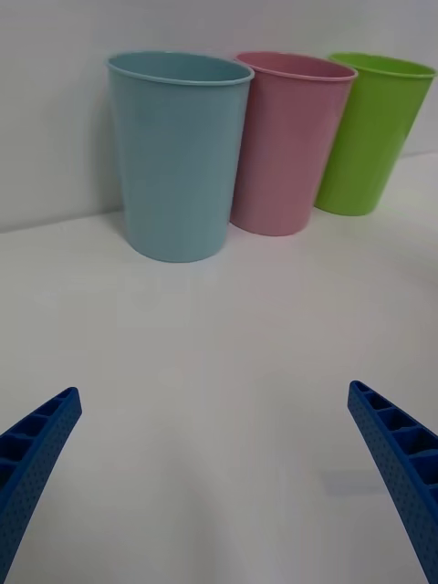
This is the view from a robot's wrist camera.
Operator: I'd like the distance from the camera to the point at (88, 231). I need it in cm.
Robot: 52.7 cm.
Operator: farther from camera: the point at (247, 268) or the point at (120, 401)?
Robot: The point at (247, 268).
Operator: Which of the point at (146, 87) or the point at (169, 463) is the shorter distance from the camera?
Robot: The point at (169, 463).
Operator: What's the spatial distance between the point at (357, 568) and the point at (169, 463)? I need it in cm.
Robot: 14.8 cm.
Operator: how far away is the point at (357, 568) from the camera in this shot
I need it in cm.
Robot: 23.8 cm.
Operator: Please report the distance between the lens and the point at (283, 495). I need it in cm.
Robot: 26.8 cm.
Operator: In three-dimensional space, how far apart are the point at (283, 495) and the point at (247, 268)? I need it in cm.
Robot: 29.3 cm.
